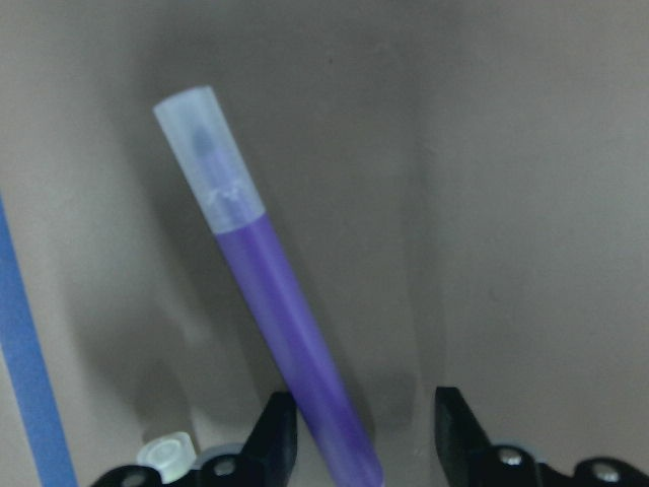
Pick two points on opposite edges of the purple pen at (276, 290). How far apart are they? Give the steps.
True size: about 1.5 cm
Endpoints: (248, 304), (296, 282)
Apparent size = sqrt((296 - 248)^2 + (304 - 282)^2) = 53 px
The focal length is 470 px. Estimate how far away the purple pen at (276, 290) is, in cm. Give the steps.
Depth = focal length * true size / apparent size = 470 * 1.5 / 53 = 13.3 cm
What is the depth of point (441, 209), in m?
0.143
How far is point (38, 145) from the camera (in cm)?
12.0
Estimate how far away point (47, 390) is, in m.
0.134
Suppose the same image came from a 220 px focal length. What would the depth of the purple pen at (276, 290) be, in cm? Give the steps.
Depth = focal length * true size / apparent size = 220 * 1.5 / 53 = 6.2 cm
